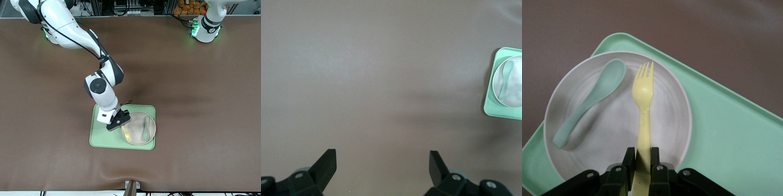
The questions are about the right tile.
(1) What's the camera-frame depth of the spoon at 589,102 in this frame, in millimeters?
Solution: 218 millimeters
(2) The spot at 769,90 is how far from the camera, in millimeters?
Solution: 229 millimeters
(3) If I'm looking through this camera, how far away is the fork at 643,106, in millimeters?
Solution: 169 millimeters
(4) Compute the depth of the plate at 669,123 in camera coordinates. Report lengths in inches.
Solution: 8.7 inches
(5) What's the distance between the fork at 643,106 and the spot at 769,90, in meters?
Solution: 0.191 meters
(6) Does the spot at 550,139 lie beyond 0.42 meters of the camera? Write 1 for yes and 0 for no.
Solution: 0
